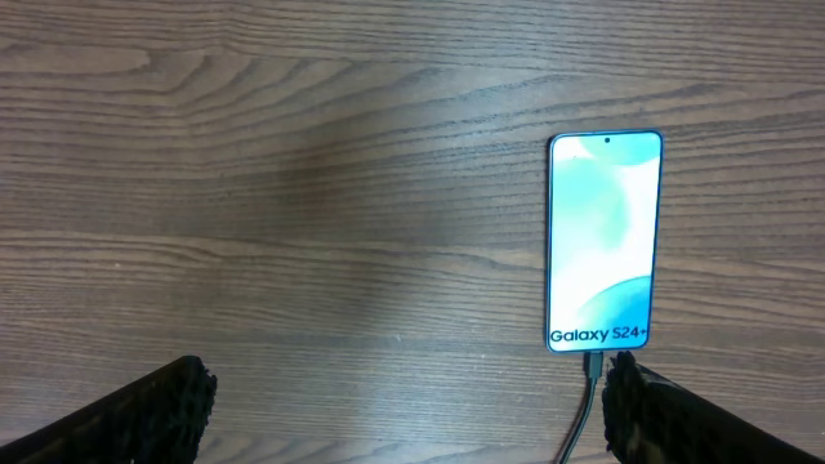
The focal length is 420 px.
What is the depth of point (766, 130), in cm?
28.3
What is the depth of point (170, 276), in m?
0.300
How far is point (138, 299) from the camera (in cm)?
30.3
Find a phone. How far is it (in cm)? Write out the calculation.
Pixel: (602, 163)
Edge pixels: (602, 349), (606, 131)
Apparent size = sqrt((606 - 602)^2 + (349 - 131)^2) = 218 px
True size ≈ 15.5 cm
Depth = focal length * true size / apparent size = 420 * 15.5 / 218 = 29.9 cm
